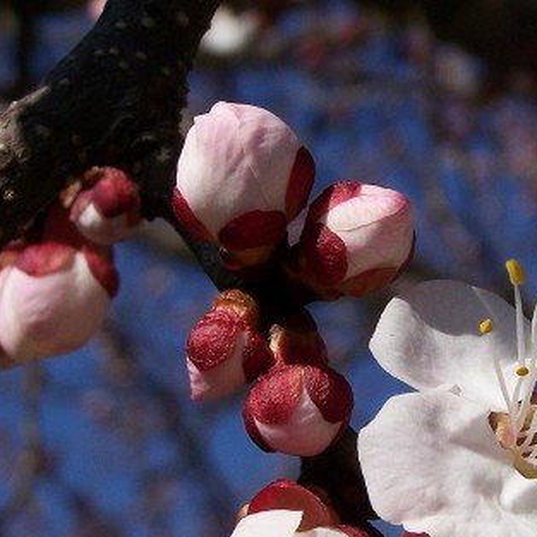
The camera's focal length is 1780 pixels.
**Could you tell me the width of the pink flower bud at (242, 181)? Answer in a sentence.**
The pink flower bud at (242, 181) has a width of 1cm.

